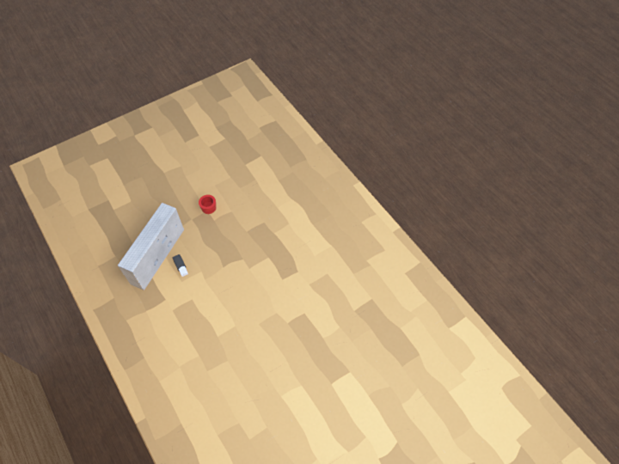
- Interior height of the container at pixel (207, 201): 1.7 cm
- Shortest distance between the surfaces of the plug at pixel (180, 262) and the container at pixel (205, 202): 10.2 cm
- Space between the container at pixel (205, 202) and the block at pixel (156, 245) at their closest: 5.0 cm
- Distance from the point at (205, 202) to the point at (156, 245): 15.4 cm
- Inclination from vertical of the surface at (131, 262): 90 degrees
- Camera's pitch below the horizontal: 59 degrees
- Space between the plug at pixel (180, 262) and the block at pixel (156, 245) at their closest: 1.6 cm
